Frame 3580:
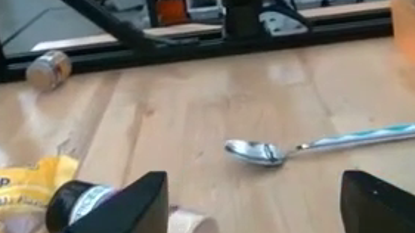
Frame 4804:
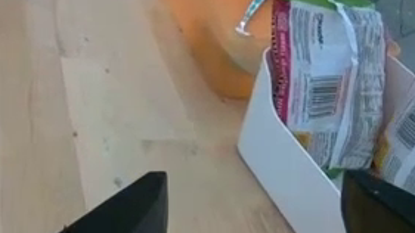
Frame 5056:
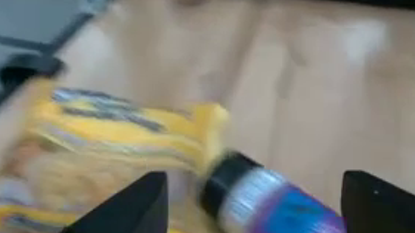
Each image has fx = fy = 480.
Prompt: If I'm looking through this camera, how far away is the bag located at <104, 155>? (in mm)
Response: 289 millimeters

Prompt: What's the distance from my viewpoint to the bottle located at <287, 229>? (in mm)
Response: 249 millimeters

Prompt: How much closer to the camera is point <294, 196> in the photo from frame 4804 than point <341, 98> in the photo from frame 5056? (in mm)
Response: 102 millimeters

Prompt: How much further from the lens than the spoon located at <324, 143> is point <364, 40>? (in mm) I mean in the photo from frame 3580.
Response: 232 millimeters

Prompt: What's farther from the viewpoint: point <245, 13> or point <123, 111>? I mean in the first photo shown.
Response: point <245, 13>

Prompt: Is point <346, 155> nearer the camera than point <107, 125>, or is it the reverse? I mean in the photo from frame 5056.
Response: point <107, 125>

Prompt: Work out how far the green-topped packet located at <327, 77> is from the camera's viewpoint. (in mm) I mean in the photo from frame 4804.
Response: 331 millimeters

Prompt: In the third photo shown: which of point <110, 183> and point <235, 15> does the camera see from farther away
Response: point <235, 15>

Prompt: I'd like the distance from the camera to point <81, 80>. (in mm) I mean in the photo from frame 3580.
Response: 640 millimeters

